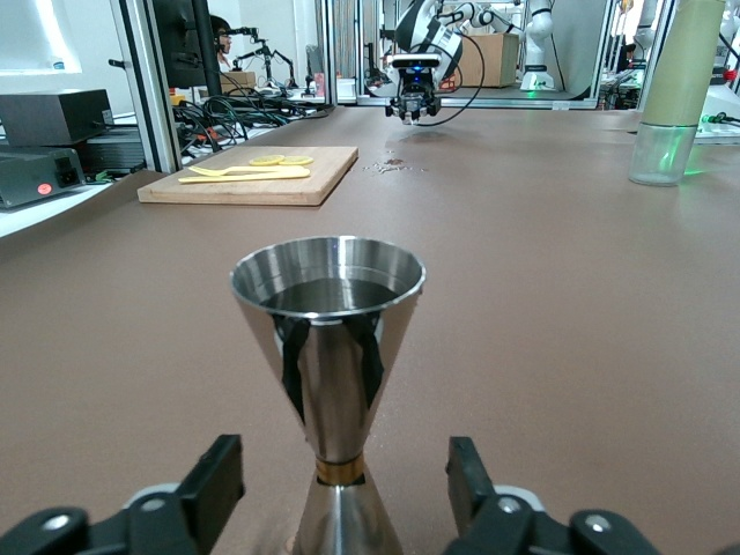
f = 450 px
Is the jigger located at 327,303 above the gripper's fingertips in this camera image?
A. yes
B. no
A
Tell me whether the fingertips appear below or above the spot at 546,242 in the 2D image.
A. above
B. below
B
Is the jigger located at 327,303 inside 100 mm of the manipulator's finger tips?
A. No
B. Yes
B
